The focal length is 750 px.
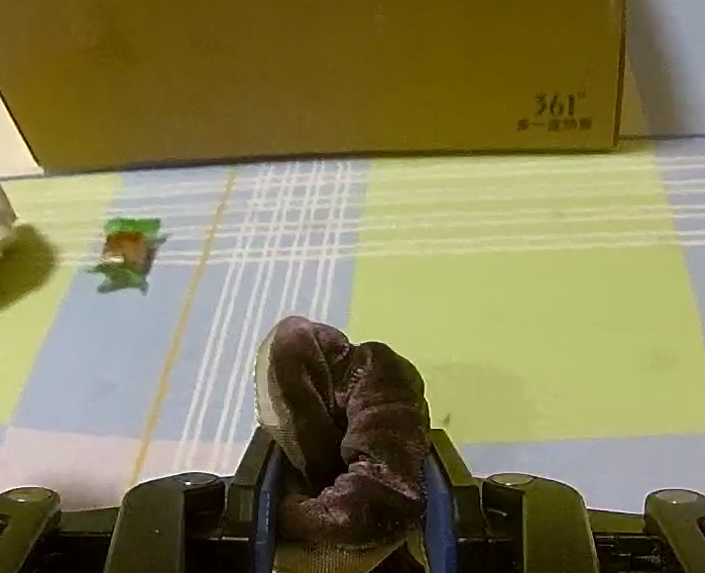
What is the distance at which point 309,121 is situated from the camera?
38.0cm

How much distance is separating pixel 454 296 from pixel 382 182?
0.086 m

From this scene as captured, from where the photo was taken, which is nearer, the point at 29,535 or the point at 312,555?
the point at 29,535

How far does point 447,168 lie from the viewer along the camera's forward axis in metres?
0.380

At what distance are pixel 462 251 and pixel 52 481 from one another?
0.206 m

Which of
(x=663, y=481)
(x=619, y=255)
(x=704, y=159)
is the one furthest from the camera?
(x=704, y=159)

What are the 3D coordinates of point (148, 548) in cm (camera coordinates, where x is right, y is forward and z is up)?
(-2.3, 7.9, -3.0)

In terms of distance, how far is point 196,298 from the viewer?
0.348m

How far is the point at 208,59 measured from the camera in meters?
0.357

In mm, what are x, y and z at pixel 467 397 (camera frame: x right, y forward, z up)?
(45, 289, -43)

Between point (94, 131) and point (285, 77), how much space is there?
126 mm

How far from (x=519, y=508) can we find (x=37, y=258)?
35.3 centimetres

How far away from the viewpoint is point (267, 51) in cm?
34.9

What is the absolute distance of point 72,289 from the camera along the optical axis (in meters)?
0.366

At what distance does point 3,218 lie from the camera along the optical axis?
0.350 m

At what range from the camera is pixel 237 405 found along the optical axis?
0.303 m

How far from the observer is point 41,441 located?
11.96 inches

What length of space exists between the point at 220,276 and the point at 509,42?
6.83 inches

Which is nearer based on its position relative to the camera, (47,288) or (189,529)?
(189,529)

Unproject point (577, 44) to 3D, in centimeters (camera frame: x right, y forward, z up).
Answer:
(10.2, 32.0, 10.9)

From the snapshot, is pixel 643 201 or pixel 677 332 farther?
pixel 643 201

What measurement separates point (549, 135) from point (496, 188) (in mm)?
39

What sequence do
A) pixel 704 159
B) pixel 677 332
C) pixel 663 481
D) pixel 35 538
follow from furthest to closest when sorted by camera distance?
pixel 704 159 > pixel 677 332 > pixel 663 481 > pixel 35 538
